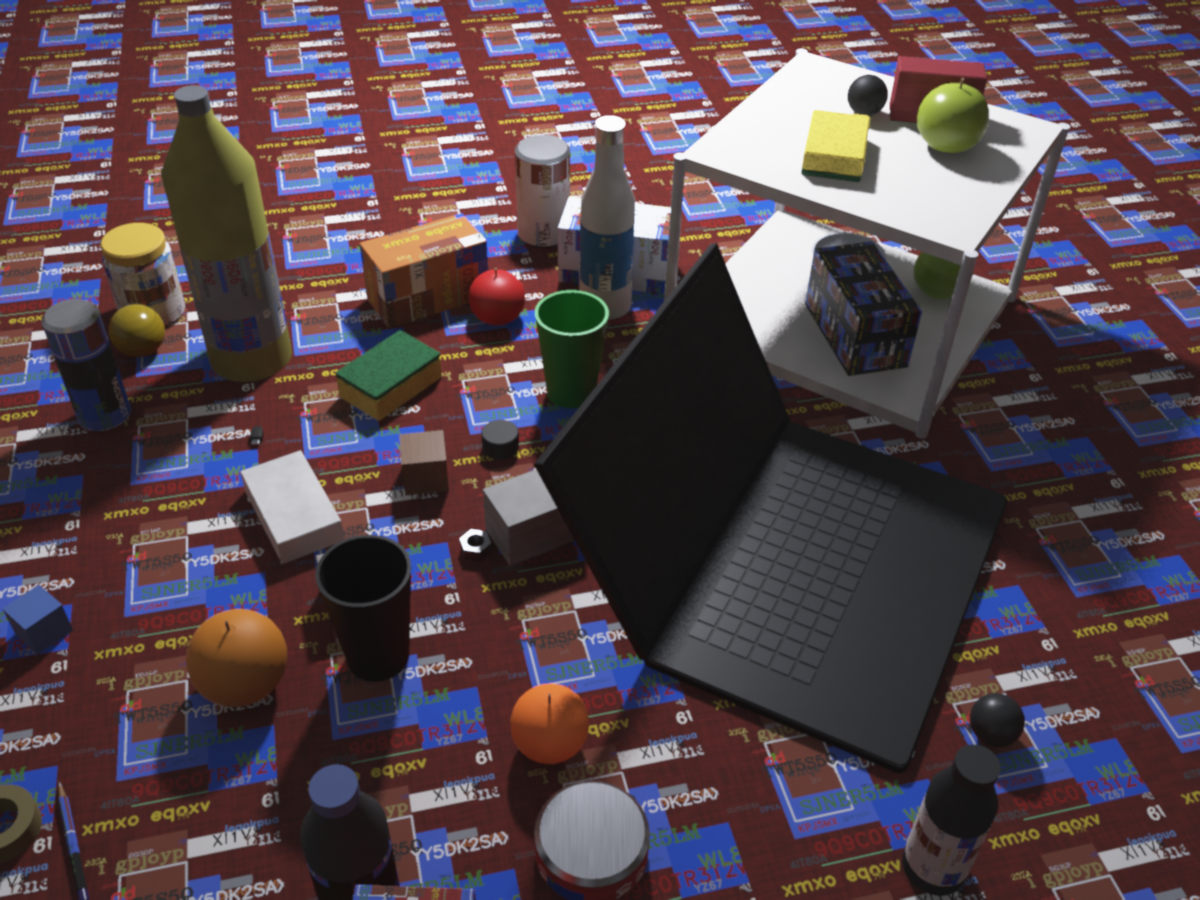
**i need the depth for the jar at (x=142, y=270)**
1305 millimeters

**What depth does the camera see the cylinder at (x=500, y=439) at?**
1211 millimeters

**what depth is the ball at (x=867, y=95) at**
1257 millimeters

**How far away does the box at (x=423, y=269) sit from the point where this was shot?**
1345 millimeters

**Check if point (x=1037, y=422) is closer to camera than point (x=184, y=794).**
no

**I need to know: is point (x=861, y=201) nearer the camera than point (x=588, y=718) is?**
no

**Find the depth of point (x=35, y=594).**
1041 millimeters

